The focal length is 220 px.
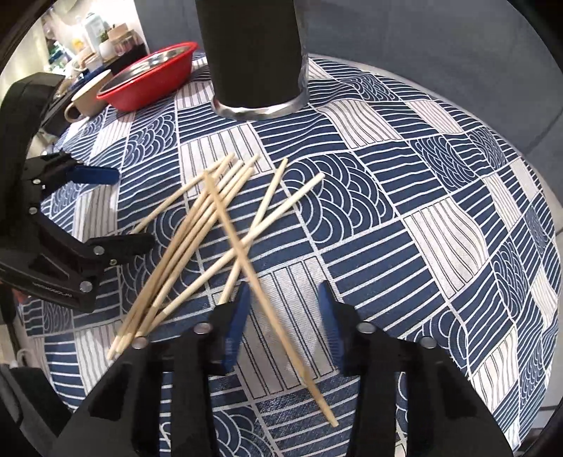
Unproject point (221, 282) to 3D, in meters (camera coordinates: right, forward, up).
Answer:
(-0.037, 0.131, -0.030)

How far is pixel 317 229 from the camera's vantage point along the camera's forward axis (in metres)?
0.144

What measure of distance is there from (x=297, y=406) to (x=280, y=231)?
114 mm

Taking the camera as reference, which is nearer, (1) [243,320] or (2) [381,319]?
(1) [243,320]

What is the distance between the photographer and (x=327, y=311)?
0.325 ft

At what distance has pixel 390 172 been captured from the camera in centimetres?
16.5

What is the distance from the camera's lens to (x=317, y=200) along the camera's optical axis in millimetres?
154

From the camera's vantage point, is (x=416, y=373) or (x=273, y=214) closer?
(x=416, y=373)

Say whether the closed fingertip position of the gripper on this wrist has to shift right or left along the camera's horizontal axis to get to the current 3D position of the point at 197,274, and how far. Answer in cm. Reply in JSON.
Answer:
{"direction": "left", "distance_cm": 5.5}

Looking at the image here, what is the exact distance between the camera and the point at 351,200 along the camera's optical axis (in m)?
0.153

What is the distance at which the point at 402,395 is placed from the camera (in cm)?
9.3

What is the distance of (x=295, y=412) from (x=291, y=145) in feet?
0.658

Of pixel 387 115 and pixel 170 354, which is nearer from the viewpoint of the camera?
pixel 170 354

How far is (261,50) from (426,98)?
0.882ft

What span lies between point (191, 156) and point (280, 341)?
170mm

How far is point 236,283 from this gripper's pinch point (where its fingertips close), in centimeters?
2.9

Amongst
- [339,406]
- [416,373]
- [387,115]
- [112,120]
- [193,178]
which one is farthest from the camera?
[112,120]

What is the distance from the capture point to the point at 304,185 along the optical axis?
0.154 meters

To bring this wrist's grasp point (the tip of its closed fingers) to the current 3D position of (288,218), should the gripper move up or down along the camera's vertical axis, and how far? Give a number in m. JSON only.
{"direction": "up", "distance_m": 0.047}

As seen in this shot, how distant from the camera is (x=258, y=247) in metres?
0.140

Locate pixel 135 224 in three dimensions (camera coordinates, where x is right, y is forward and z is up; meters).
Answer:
(-0.120, 0.150, 0.008)

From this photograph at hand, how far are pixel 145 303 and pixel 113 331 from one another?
4.4cm

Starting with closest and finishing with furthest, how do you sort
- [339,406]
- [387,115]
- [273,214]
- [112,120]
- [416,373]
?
[416,373] → [339,406] → [273,214] → [387,115] → [112,120]

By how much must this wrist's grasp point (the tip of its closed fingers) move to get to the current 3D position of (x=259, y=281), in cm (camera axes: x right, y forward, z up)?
(-1.4, 0.1, 0.7)

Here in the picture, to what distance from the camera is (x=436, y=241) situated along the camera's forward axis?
0.137m

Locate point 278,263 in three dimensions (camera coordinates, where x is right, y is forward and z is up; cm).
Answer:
(-0.1, 13.5, -1.8)
